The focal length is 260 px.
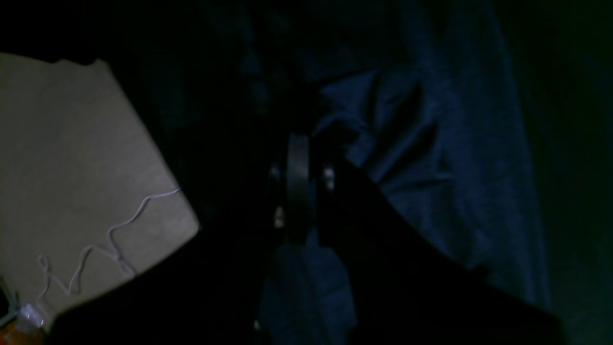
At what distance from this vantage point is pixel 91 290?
0.224 metres

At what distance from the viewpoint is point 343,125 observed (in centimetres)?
17.9

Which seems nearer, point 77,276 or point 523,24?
point 523,24

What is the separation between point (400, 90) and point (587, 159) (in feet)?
0.443

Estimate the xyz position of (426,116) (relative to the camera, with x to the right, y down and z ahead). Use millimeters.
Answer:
(79, -38, 174)

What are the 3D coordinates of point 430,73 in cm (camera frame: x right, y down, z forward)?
(8.0, -6.4, 16.9)

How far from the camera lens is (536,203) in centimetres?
18.1

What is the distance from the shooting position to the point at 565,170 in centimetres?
17.5

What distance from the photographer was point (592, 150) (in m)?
0.172

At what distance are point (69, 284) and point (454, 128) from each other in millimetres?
333

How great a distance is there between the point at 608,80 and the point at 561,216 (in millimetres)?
93

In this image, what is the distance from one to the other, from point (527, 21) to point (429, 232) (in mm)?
147

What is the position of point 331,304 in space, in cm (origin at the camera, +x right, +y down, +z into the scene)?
(1.8, 9.9, 19.6)

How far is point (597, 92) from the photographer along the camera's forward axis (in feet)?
0.540

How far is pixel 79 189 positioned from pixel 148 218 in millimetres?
59

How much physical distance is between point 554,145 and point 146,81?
0.926 feet

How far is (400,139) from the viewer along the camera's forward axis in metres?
0.177

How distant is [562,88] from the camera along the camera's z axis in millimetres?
166

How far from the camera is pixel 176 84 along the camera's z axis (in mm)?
183
